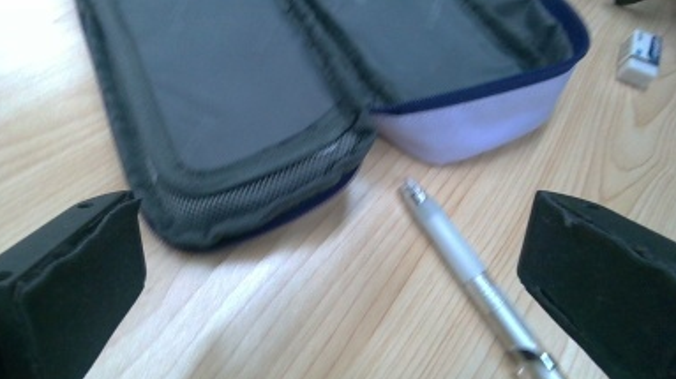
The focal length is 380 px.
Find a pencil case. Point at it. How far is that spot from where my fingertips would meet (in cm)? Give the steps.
Where the fingertips would meet: at (341, 216), depth ≈ 11.2 cm
Pencil case: at (256, 89), depth ≈ 17.1 cm
Forward = object depth - fingertip depth = 17.1 - 11.2 = 5.9 cm
Right of the fingertips ≈ -3.2 cm
Down from the fingertips ≈ -5.6 cm
Distance = sqrt(forward^2 + right^2 + down^2) = sqrt(5.9^2 + (-3.2)^2 + (-5.6)^2) = 8.7 cm
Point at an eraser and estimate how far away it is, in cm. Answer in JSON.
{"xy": [643, 44], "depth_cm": 24.7}
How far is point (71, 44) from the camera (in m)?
0.207
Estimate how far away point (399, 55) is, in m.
0.222
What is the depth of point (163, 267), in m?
0.155
